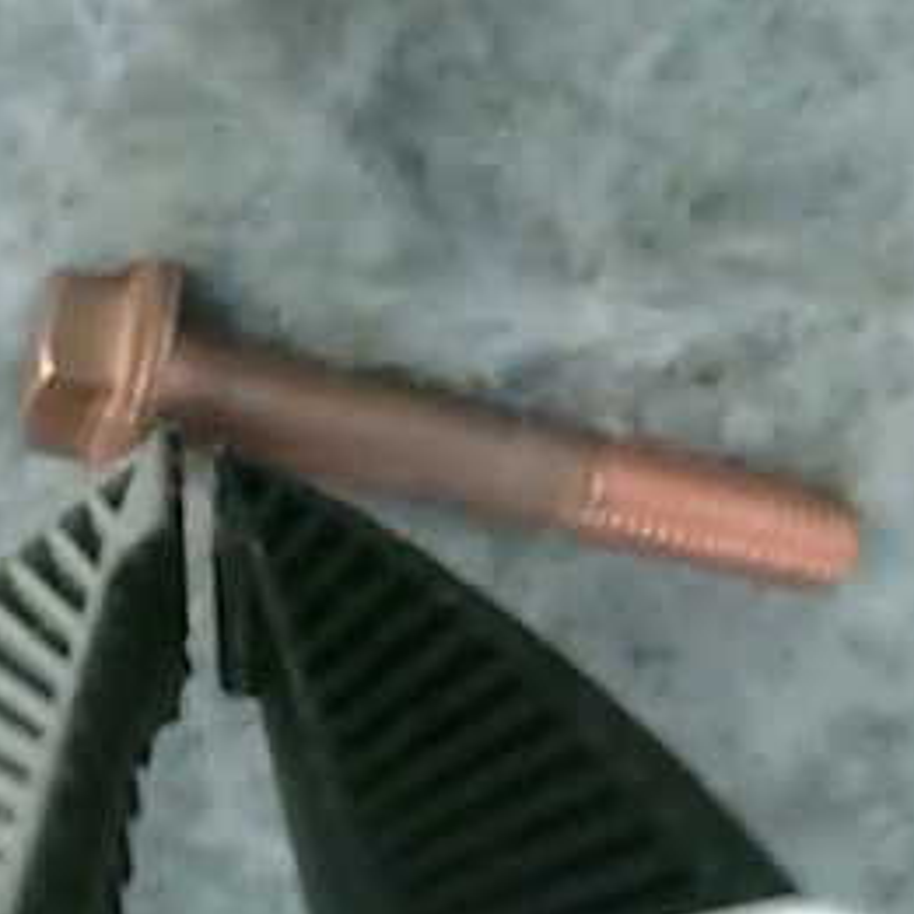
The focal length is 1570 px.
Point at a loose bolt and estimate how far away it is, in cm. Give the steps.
Position in the image: (421, 449)
Edges: (28, 347), (801, 477)
Span in pixels = sqrt((801 - 28)^2 + (477 - 347)^2) = 784 px
Real span: about 6.7 cm
Distance from the camera = focal length * real span / span in pixels = 1570 * 6.7 / 784 = 13.4 cm
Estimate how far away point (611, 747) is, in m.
0.092
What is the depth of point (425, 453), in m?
0.132
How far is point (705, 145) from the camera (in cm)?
12.6
